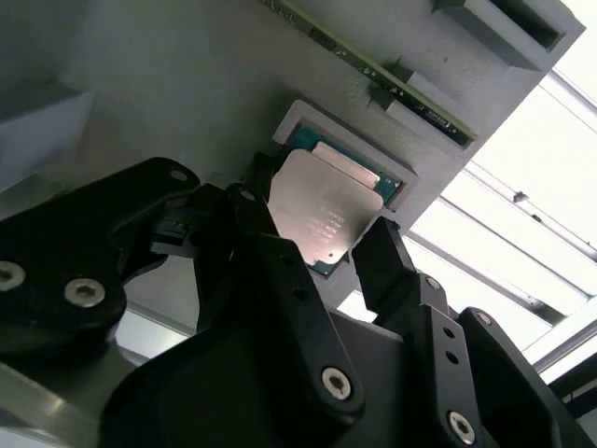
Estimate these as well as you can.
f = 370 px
What's the depth of the chip seen at <326, 205> in this frame in metres?
The estimated depth of the chip seen at <326, 205> from the camera is 0.143 m.
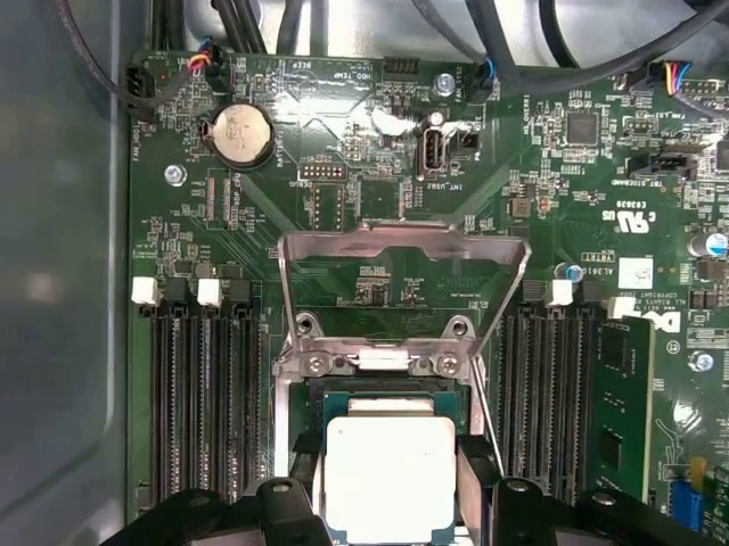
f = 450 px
What's the depth of the spot at <324, 61> in this frame in metres?
The estimated depth of the spot at <324, 61> from the camera is 0.162 m.
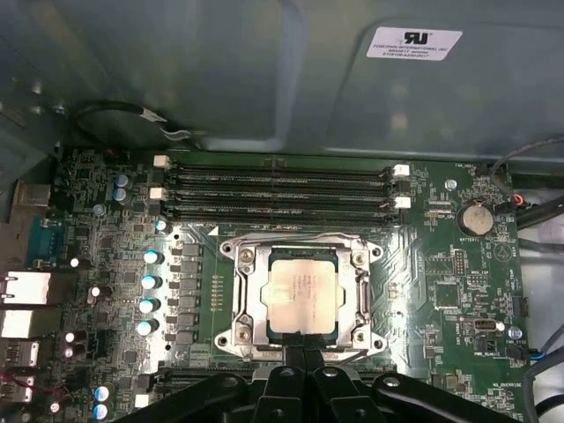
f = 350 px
What's the depth of the socket seen at <244, 300> in this frame in metres?
The estimated depth of the socket seen at <244, 300> from the camera is 0.212 m.
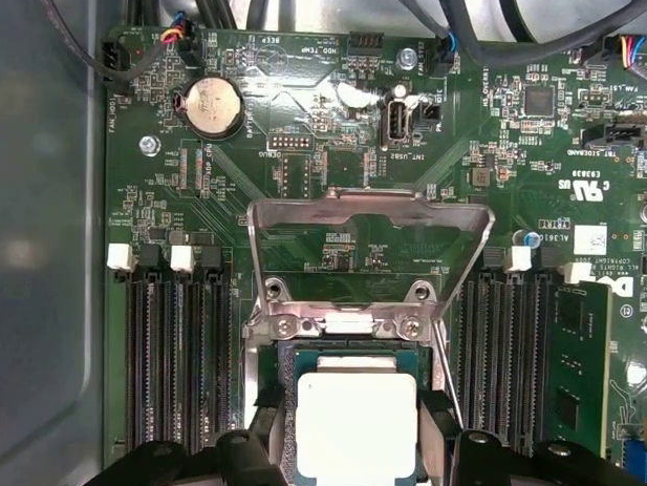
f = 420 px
What's the depth of the open socket seen at <356, 322> in this frame in metres?
The estimated depth of the open socket seen at <356, 322> from the camera is 0.153 m.
